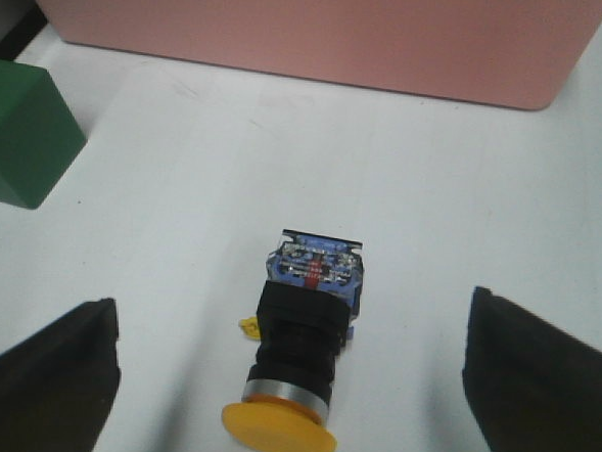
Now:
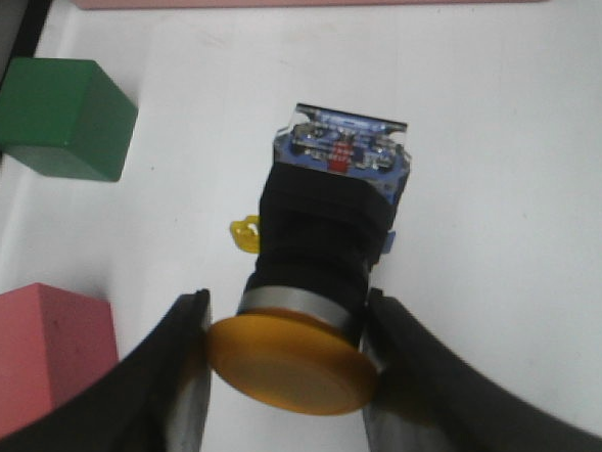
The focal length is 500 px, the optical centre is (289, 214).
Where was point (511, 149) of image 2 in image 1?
[483, 251]
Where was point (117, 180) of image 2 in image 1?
[34, 207]
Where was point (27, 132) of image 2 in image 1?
out of view
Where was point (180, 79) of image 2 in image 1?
[141, 120]
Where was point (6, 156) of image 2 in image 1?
out of view
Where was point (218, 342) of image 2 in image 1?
on the gripper
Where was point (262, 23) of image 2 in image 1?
[241, 84]
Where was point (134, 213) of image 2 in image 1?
[41, 245]
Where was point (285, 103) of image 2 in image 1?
[245, 161]
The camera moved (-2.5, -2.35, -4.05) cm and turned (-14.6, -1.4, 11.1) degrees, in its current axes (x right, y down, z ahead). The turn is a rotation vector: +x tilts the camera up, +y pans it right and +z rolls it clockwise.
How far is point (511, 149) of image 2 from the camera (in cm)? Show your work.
Match in image 1: (483, 251)
Lens distortion: small
Corrected for the turn = (483, 251) rotated by (14.6, 1.4, -11.1) degrees = (493, 82)
Parallax in y = 82 - 149 = -67 px
Pixels from centre = 82 - 214 = -132 px
Depth = (focal length · move down - pixels from centre · move ahead) / parallax = (500 · (-2.35) - (-132) · (-4.05)) / (-67) = (-1175 - 534.6) / (-67) = -1709.6 / (-67) = 25.5 cm
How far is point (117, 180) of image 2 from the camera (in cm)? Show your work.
Match in image 1: (34, 207)
Lens distortion: small
Corrected for the turn = (34, 207) rotated by (14.6, 1.4, -11.1) degrees = (34, 128)
Parallax in x = 34 - 117 = -83 px
Pixels from centre = 34 - 289 = -255 px
Depth = (focal length · move right - pixels from centre · move ahead) / parallax = (500 · (-2.5) - (-255) · (-4.05)) / (-83) = (-1250 - 1032.75) / (-83) = -2282.75 / (-83) = 27.5 cm
